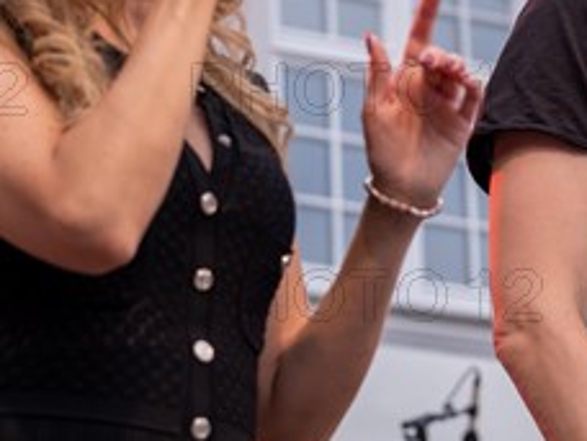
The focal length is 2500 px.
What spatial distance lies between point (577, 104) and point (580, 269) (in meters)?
0.21

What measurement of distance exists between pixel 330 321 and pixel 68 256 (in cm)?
53

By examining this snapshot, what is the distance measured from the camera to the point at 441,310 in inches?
455

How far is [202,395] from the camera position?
8.30ft

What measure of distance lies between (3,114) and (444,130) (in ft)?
2.24

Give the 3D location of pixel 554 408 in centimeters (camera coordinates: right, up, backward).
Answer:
(30, -21, -282)

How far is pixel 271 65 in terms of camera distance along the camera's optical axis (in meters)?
11.6

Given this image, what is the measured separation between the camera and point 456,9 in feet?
40.3

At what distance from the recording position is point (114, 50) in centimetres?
269

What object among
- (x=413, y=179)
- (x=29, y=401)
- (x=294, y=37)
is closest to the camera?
(x=29, y=401)

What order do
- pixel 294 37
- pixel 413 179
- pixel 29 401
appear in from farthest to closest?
pixel 294 37 > pixel 413 179 > pixel 29 401

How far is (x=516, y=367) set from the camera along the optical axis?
289 centimetres

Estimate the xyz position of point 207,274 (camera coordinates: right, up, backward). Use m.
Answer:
(-0.09, -0.06, -2.58)

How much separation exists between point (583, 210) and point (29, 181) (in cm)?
81

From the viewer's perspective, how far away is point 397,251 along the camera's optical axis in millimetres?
2965

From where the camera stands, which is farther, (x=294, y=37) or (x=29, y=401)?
(x=294, y=37)

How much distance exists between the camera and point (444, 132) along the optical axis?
298 centimetres

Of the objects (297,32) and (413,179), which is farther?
(297,32)

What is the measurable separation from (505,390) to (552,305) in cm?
888

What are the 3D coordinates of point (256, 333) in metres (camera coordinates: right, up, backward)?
(-0.04, -0.12, -2.66)

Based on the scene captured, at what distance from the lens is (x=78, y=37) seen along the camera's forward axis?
2.62 meters

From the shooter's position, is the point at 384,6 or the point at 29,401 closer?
the point at 29,401

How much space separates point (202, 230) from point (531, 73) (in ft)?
1.98
